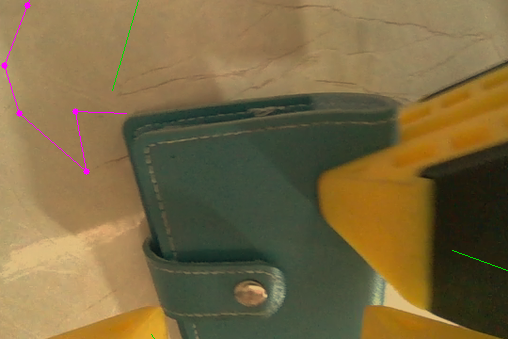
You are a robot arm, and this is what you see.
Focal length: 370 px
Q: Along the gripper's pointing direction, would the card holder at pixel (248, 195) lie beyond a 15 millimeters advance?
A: yes
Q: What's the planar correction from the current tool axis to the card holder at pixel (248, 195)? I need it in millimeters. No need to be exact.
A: 4 left, 24 up
